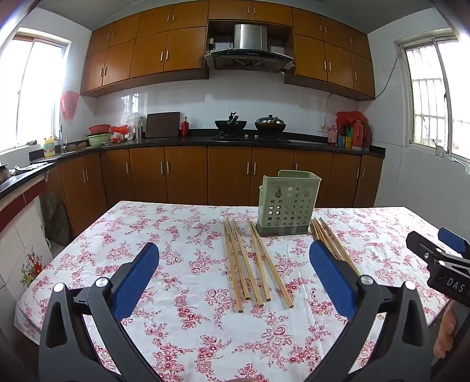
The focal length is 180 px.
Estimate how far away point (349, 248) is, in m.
0.35
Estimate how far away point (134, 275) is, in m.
0.08
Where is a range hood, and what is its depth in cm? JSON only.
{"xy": [248, 55], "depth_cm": 134.4}
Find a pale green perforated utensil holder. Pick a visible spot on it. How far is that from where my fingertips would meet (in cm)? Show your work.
Where the fingertips would meet: pixel (234, 238), depth ≈ 13.1 cm
Pale green perforated utensil holder: pixel (288, 197), depth ≈ 38.1 cm
Ahead = object depth - fingertip depth = 38.1 - 13.1 = 25.0 cm
Right of the fingertips ≈ 11.6 cm
Down from the fingertips ≈ -2.2 cm
Distance = sqrt(ahead^2 + right^2 + down^2) = sqrt(25.0^2 + 11.6^2 + (-2.2)^2) = 27.6 cm
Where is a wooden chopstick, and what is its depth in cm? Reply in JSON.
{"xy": [288, 298], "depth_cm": 23.1}
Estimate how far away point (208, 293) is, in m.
0.24
